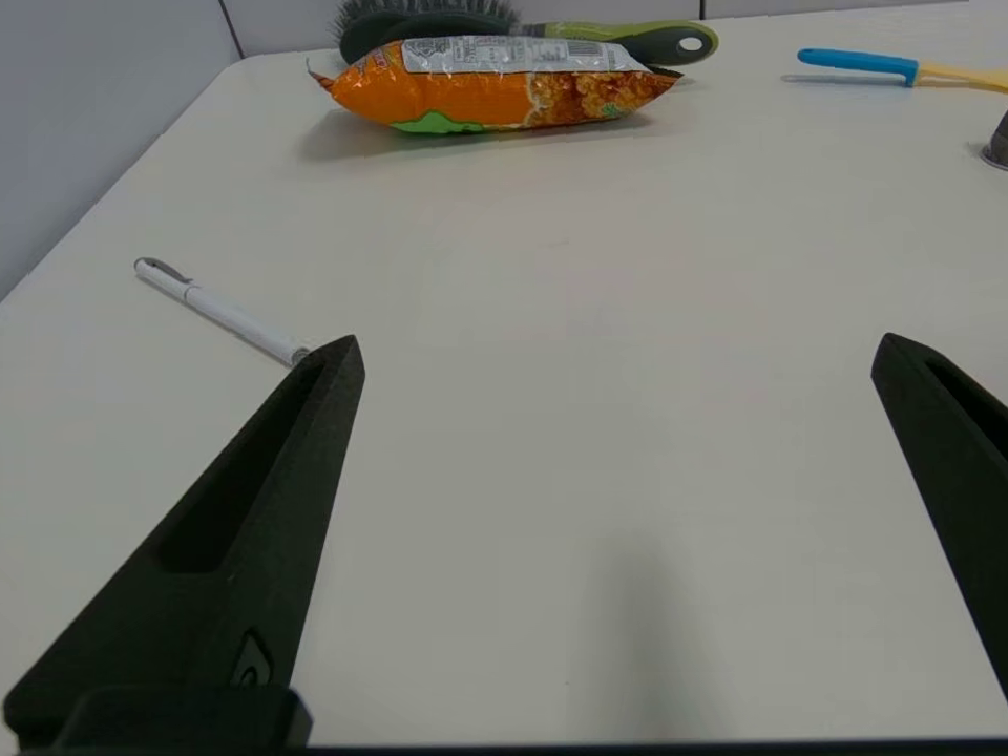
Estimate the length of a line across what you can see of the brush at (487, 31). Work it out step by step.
Real span: about 27.4 cm
Edges: (335, 31), (714, 33)
Span in pixels = sqrt((714 - 335)^2 + (33 - 31)^2) = 379 px
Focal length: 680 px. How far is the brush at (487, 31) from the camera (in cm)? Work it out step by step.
Distance = focal length * real span / span in pixels = 680 * 27.4 / 379 = 49.2 cm
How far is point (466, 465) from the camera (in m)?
0.23
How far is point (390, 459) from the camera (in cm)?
23.9
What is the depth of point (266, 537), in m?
0.08
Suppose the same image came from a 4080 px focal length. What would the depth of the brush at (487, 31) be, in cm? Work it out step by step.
Distance = focal length * real span / span in pixels = 4080 * 27.4 / 379 = 295.0 cm
